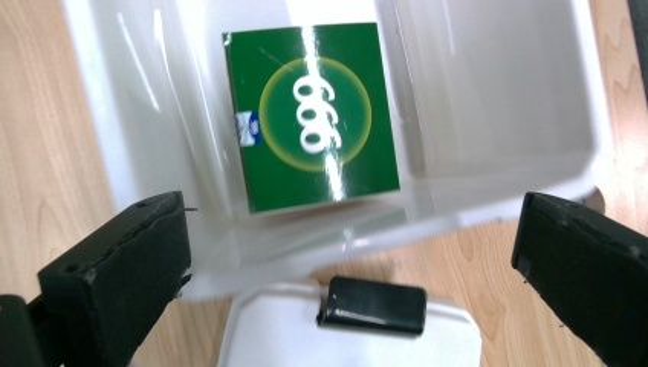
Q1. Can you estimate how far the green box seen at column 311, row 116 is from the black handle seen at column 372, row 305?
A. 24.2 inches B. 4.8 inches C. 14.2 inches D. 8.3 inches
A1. B.

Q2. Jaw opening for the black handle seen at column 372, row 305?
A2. 1.2 inches

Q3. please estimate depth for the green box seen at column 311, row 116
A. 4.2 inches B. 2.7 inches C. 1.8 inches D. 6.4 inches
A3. D.

